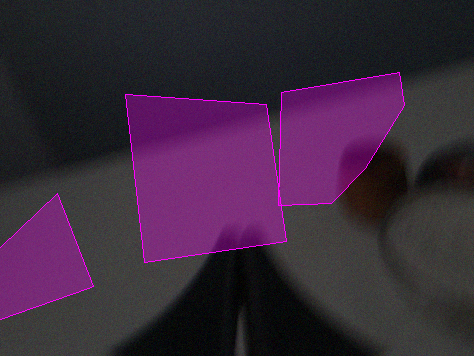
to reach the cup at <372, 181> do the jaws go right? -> Yes
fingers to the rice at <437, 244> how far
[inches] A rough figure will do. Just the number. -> 10
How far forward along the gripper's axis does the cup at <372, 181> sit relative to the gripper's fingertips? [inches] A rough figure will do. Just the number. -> 9
